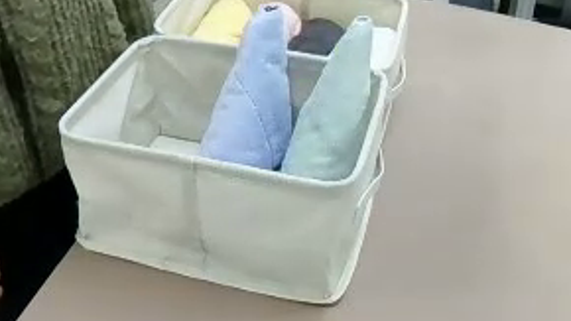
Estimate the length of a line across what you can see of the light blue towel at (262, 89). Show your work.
Physical span ≈ 6.4 cm
Edge pixels: (229, 77), (289, 100)
Apparent span = √((289 − 229)² + (100 − 77)²) = 64 px
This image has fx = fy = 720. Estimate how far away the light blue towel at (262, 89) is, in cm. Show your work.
Distance from the camera = focal length × physical span / apparent span = 720 × 6.4 / 64 = 72.0 cm
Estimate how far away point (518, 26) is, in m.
1.11
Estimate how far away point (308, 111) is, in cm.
66.7
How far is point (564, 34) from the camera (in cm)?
109.1
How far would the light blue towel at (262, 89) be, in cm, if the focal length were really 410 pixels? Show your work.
Distance from the camera = focal length × physical span / apparent span = 410 × 6.4 / 64 = 41.0 cm
